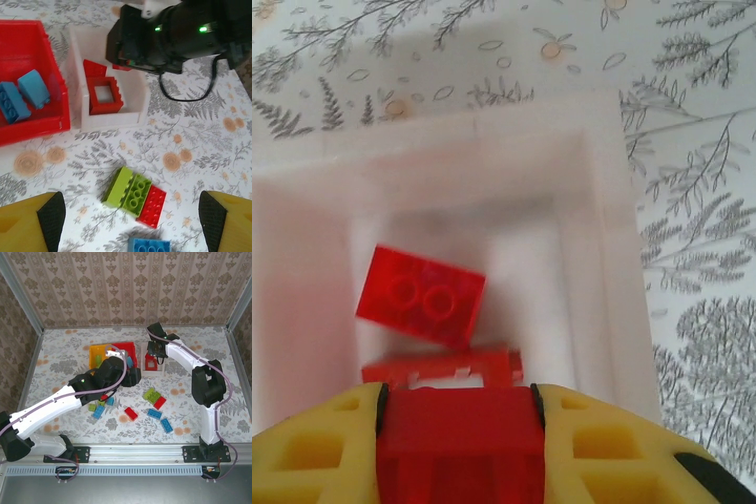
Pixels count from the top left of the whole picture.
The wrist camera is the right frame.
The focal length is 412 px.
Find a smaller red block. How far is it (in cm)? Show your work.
Location: (422, 296)
Opposite edges: (365, 281), (476, 314)
Size in pixels = sqrt((476 - 365)^2 + (314 - 281)^2) = 116 px
True size ≈ 4.7 cm
Depth = focal length * true size / size in pixels = 412 * 4.7 / 116 = 16.7 cm
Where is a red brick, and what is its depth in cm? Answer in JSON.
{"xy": [459, 452], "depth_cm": 6.4}
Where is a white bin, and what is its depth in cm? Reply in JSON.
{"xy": [430, 142], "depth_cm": 11.8}
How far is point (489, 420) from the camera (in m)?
0.07
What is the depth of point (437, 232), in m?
0.19
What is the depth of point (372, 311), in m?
0.17
